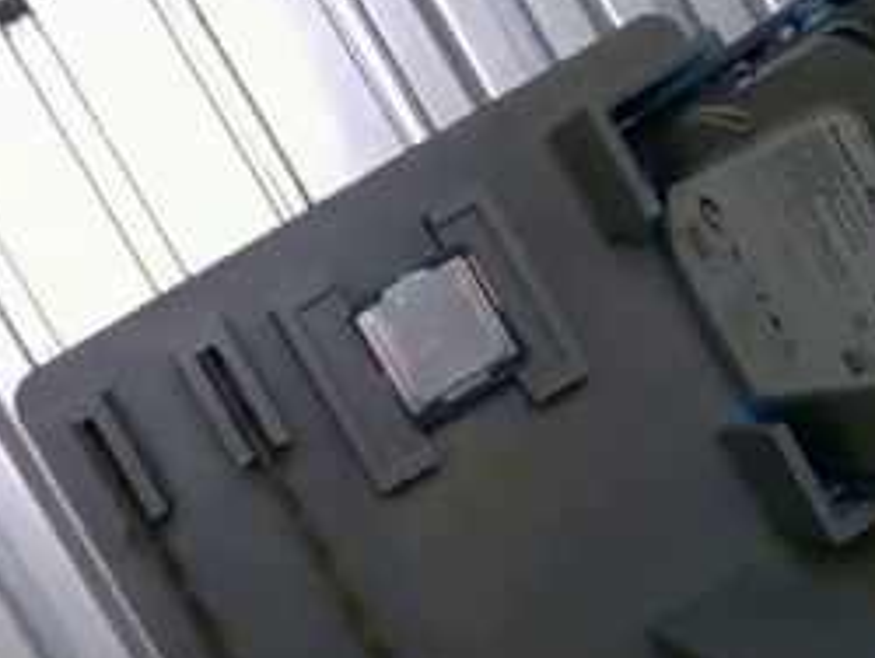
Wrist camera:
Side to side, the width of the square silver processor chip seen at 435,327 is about 3 centimetres.
